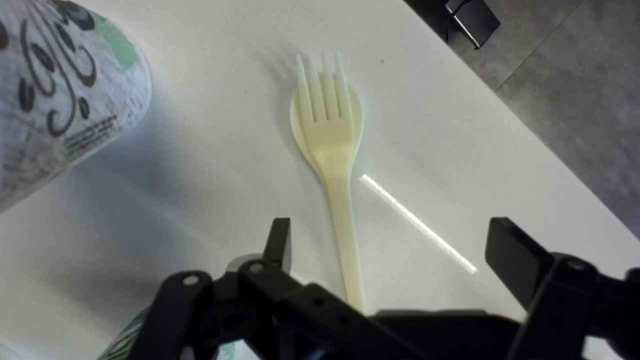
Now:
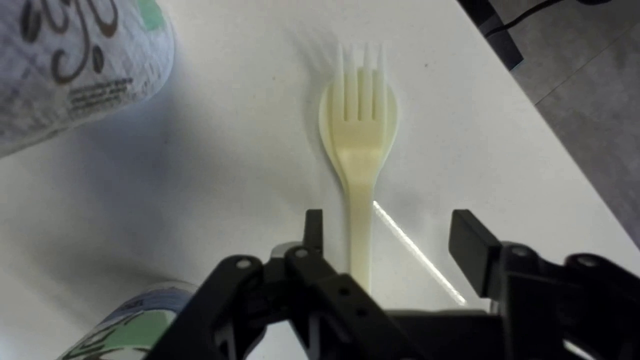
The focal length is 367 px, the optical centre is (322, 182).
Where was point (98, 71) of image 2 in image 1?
[85, 117]
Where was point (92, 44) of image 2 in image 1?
[77, 97]
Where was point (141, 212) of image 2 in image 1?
[143, 228]
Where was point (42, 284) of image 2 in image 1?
[64, 304]
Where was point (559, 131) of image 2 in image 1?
[545, 90]
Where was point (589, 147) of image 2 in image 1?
[576, 102]
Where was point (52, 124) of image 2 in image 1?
[54, 169]
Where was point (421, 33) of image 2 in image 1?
[373, 33]
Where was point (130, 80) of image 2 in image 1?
[114, 116]
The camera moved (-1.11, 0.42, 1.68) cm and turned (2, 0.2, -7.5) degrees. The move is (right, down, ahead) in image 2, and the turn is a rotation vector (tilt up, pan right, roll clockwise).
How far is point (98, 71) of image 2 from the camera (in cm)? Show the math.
In image 1: (85, 117)
Lens distortion: small
With the camera's turn undone = (85, 117) rotated by (-2, -0.2, 7.5) degrees = (94, 100)
Parallax in y = 100 − 71 = 29 px
Pixels from centre = 100 − 182 = -82 px
Depth = (focal length × move down − pixels from centre × move ahead) ÷ parallax = (367 × 0.42 − (-82) × 1.68) ÷ 29 = (154.14 − (-137.76)) ÷ 29 = 291.9 ÷ 29 = 10.1 cm
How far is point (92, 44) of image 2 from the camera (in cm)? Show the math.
In image 1: (77, 97)
Lens distortion: small
With the camera's turn undone = (77, 97) rotated by (-2, -0.2, 7.5) degrees = (90, 79)
Parallax in y = 79 − 44 = 35 px
Pixels from centre = 79 − 182 = -103 px
Depth = (focal length × move down − pixels from centre × move ahead) ÷ parallax = (367 × 0.42 − (-103) × 1.68) ÷ 35 = (154.14 − (-173.04)) ÷ 35 = 327.18 ÷ 35 = 9.3 cm
